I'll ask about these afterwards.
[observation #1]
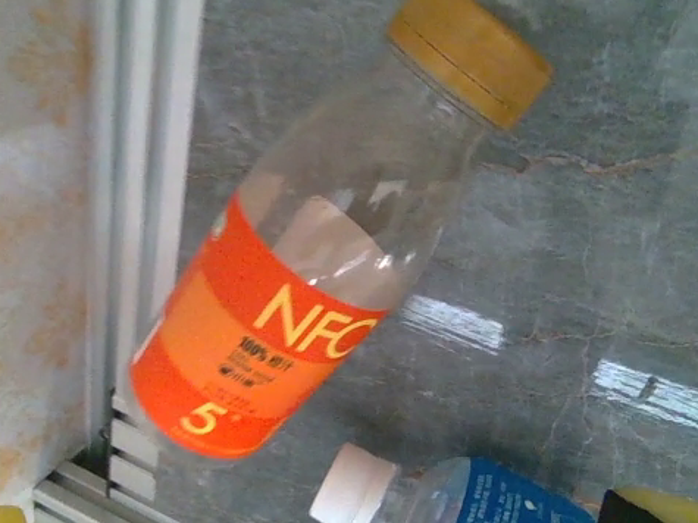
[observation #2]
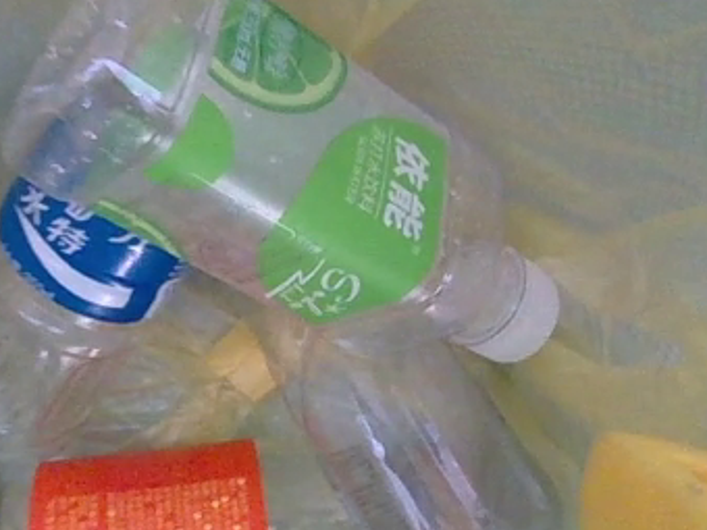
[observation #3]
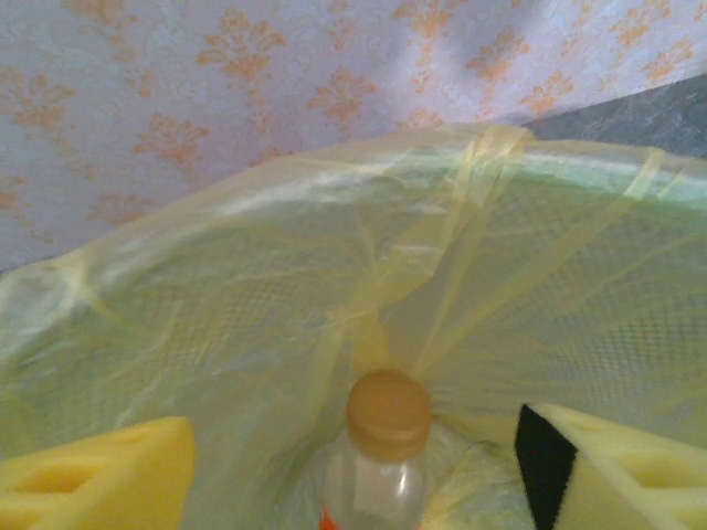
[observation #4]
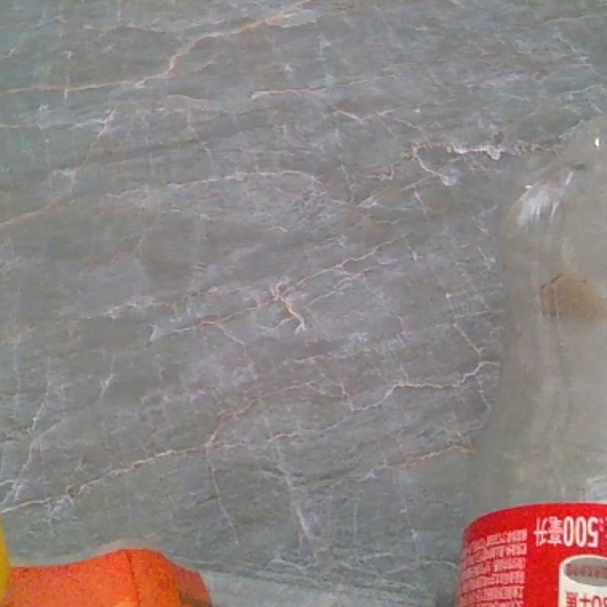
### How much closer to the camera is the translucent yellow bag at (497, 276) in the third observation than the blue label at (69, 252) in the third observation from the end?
11.1cm

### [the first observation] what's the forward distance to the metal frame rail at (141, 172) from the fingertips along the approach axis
16.9cm

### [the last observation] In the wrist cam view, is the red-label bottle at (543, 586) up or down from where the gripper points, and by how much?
Down 2.2cm

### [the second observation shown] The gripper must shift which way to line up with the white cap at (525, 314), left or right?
Right

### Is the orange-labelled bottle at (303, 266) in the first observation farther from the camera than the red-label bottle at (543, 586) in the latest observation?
Yes

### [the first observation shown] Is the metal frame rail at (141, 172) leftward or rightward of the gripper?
Left

